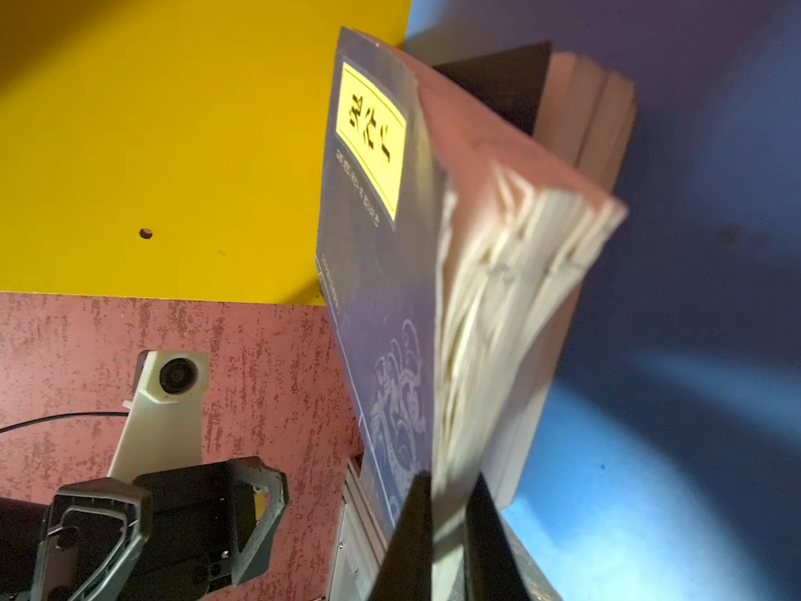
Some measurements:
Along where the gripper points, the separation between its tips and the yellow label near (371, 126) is 8 centimeters.
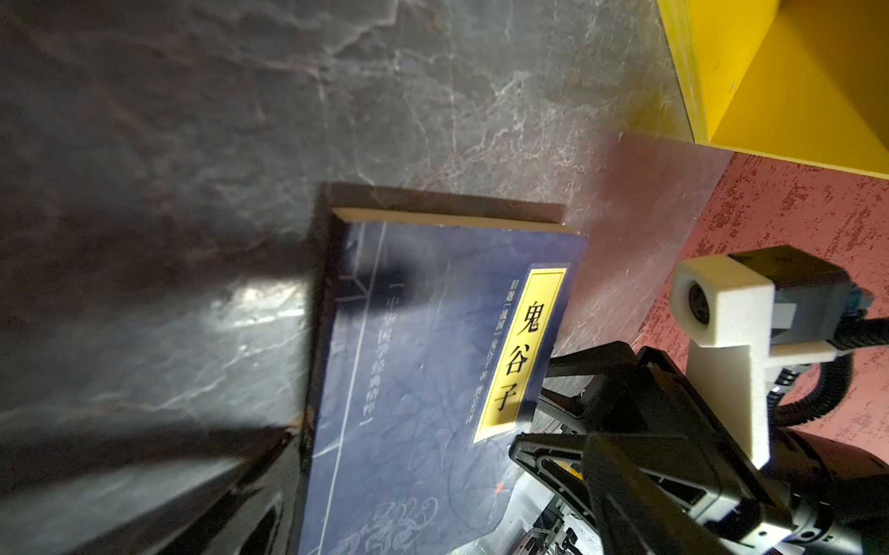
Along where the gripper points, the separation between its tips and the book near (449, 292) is 3 centimeters.
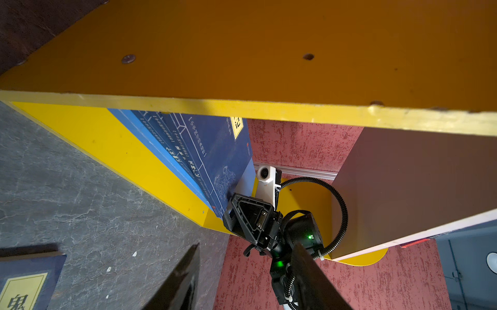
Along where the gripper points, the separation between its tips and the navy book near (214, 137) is 14 centimeters.
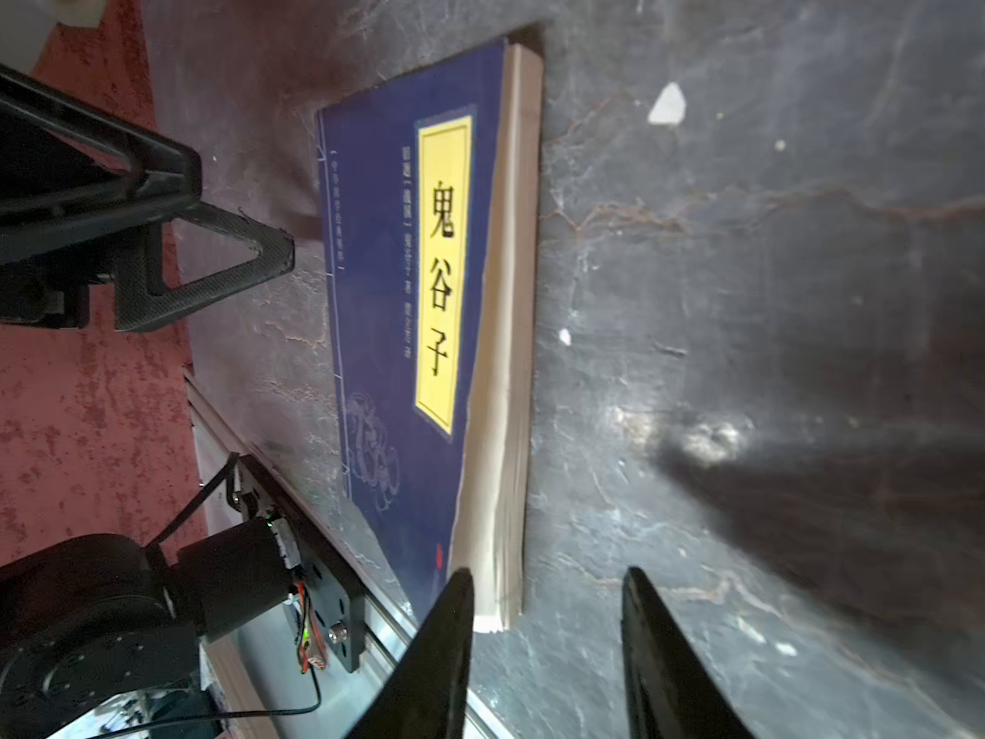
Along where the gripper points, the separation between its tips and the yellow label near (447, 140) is 8 centimeters.
